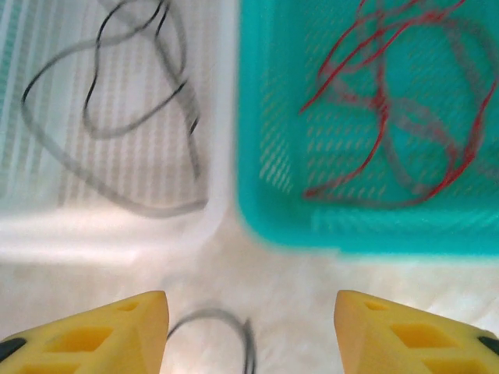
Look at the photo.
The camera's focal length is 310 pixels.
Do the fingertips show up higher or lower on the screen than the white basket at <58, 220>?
Lower.
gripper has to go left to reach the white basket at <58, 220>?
Yep.
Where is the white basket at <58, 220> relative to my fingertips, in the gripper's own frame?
Left 21.0 cm, down 10.2 cm, forward 21.9 cm.
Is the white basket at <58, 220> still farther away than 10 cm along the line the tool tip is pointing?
Yep.
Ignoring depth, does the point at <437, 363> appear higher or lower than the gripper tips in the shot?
Lower.
